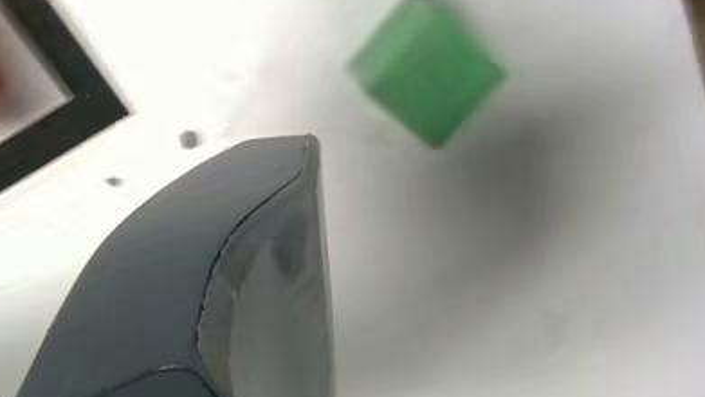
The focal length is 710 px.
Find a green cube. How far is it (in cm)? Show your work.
Pixel: (422, 67)
Edges: (381, 25), (475, 109)
Size in the image = √((475 − 381)² + (109 − 25)²) = 126 px
Actual size ≈ 4.9 cm
Distance from the camera = focal length × actual size / size in the image = 710 × 4.9 / 126 = 27.6 cm
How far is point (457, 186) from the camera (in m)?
0.329
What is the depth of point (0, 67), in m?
0.278
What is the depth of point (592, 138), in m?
0.327
